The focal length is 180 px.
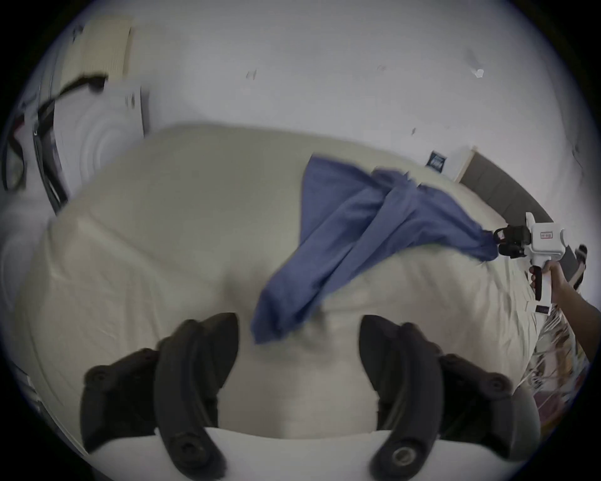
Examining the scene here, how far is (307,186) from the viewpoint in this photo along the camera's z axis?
0.344 m

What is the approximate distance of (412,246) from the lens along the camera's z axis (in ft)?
0.940

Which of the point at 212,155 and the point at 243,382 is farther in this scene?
the point at 212,155

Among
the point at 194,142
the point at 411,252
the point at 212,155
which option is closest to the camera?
the point at 411,252

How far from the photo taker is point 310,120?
786 mm

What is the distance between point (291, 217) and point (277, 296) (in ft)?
0.470

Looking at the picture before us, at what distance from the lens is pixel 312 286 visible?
19.9 cm

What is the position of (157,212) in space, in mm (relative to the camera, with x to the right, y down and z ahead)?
(-254, -51, 245)

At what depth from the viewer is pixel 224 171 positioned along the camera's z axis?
0.369m

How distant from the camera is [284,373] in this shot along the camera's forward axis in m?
0.136

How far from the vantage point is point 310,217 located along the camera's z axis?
28.3 centimetres

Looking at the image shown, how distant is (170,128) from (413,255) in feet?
4.059

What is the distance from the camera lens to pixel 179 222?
23.9cm

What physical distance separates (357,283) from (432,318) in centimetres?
12.9

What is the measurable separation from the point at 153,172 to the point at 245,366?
49.9 centimetres

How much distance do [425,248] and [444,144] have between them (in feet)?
3.853

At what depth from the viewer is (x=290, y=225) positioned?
0.893 feet

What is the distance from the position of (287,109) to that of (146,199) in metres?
0.791

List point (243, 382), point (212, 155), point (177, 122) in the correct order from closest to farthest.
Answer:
point (243, 382), point (212, 155), point (177, 122)

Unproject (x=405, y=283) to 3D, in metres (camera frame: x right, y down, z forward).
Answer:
(0.155, 0.062, 0.230)

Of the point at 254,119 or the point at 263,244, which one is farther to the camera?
the point at 254,119

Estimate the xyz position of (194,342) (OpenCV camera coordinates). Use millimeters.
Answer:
(-47, 45, 61)

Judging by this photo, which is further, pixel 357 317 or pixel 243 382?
pixel 357 317
